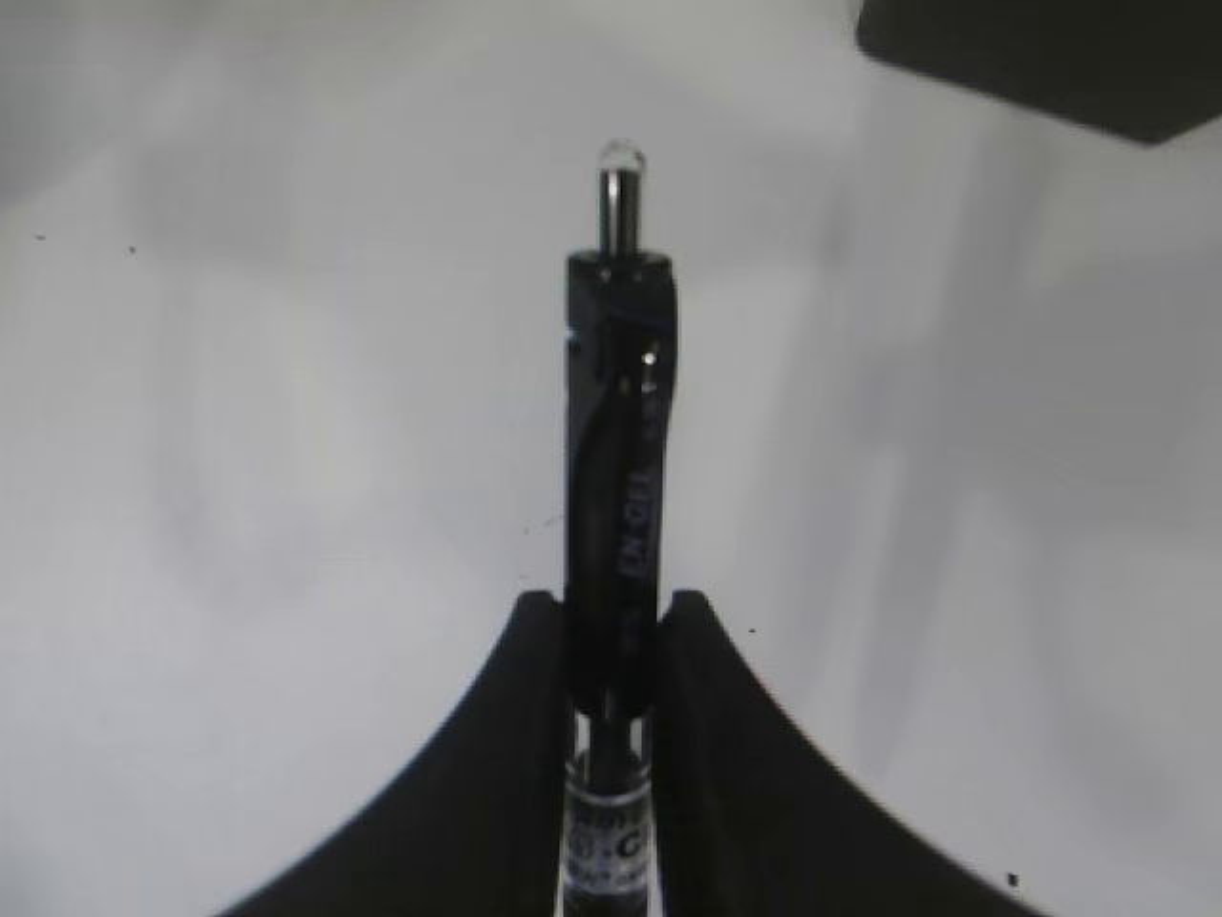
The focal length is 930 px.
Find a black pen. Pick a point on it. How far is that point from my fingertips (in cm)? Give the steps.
Where the fingertips would meet: at (604, 618), depth ≈ 12.1 cm
Black pen: at (621, 285), depth ≈ 9.7 cm
Ahead = object depth − fingertip depth = 9.7 − 12.1 = -2.4 cm
Right of the fingertips ≈ 0.2 cm
Down from the fingertips ≈ -4.0 cm
Distance = √(ahead² + right² + down²) = √((-2.4)² + 0.2² + (-4.0)²) = 4.7 cm
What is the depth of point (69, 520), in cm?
23.0
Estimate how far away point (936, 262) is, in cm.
21.8
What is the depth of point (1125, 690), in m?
0.22
